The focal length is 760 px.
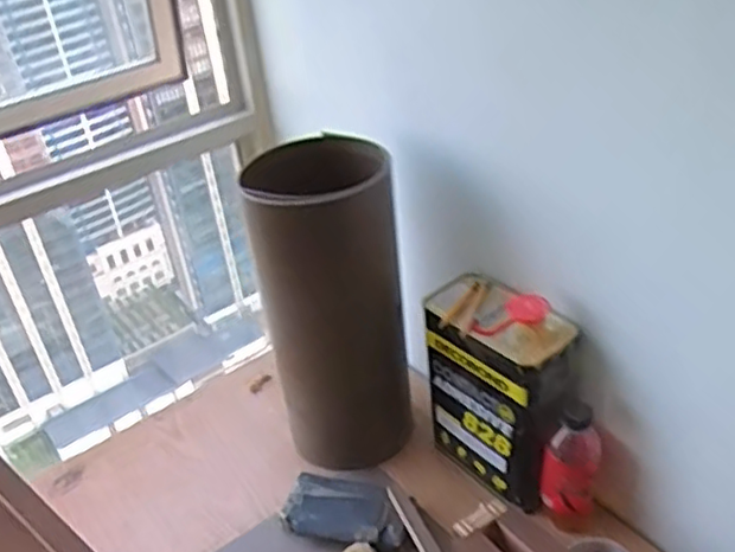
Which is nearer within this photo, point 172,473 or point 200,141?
point 172,473

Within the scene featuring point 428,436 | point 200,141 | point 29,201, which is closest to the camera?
point 428,436

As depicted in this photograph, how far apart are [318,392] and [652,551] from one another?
0.433 meters

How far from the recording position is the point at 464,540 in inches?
30.82

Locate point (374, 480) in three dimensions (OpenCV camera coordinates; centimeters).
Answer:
(0.8, 25.4, 94.1)

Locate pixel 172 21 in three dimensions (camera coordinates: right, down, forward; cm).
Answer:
(-33.0, -43.0, 128.5)

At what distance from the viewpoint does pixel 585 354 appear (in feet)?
2.714

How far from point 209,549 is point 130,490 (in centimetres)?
15.9

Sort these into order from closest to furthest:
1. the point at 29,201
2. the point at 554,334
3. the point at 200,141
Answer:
the point at 554,334 → the point at 29,201 → the point at 200,141

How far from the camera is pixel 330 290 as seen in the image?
88.1 cm

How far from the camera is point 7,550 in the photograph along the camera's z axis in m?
0.835

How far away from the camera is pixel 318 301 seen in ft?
2.909

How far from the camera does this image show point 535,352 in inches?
31.02

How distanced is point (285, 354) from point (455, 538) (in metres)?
0.294

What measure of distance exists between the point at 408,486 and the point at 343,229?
1.135ft

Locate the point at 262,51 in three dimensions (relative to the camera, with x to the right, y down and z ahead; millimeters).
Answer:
(-161, -344, 1164)

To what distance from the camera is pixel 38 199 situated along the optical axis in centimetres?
110.6

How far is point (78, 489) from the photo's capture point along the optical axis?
39.69 inches

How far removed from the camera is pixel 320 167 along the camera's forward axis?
34.73 inches

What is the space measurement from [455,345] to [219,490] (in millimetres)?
391

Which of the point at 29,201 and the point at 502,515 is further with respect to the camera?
the point at 29,201

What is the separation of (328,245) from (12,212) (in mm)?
553

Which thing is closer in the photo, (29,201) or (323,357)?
(323,357)
